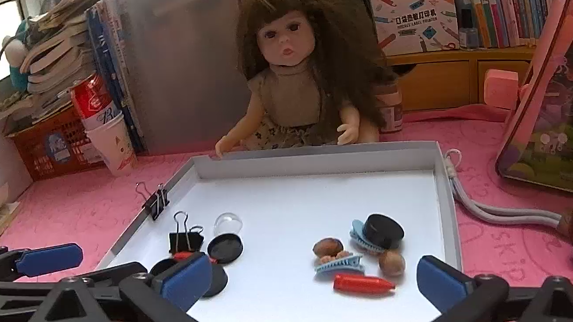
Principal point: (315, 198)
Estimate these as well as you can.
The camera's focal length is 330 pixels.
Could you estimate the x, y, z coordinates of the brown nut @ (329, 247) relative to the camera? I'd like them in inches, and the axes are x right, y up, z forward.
(0.4, -2.2, 10.2)
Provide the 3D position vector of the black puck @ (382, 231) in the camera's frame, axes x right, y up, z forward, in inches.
(2.1, -1.7, 9.9)
